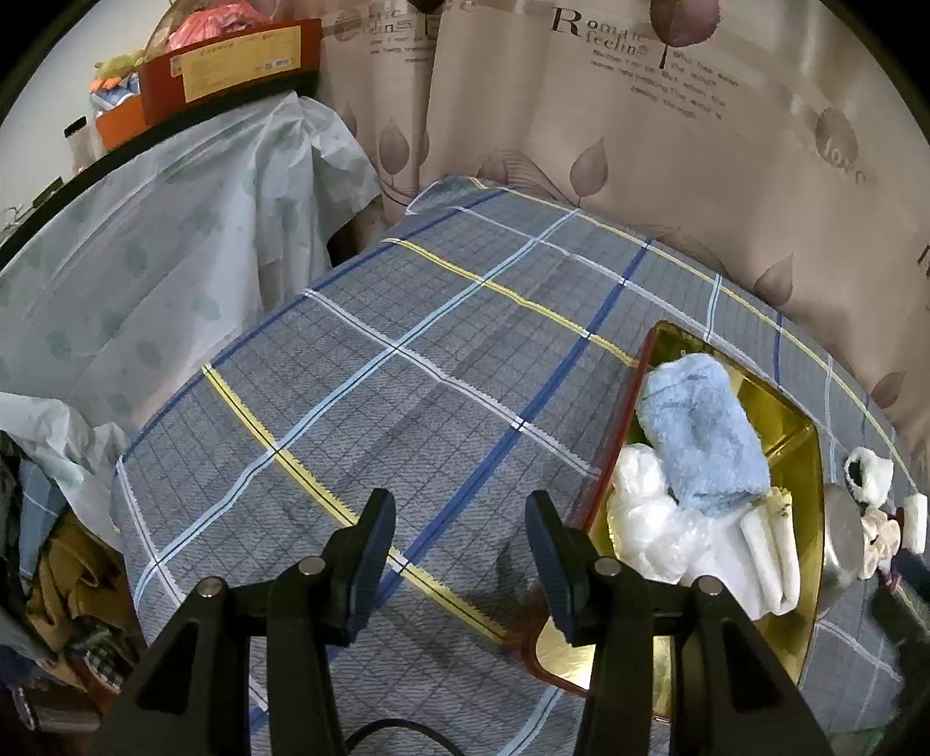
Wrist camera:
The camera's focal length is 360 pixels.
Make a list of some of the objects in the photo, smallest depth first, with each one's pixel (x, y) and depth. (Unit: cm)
- white plastic bag: [650, 532], 14.6 cm
- blue fluffy towel: [715, 463], 14.8 cm

